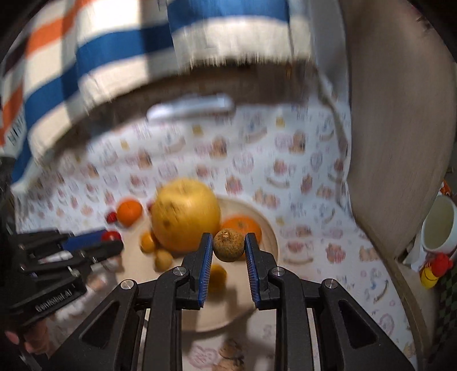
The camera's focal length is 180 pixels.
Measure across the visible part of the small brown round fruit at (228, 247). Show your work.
Physical span ≈ 2.4 cm
Opposite edges: (228, 228), (228, 262)
Apparent span = 262 − 228 = 34 px
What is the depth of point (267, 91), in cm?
25.9
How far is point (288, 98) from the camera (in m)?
0.246
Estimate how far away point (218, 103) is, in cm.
22.2
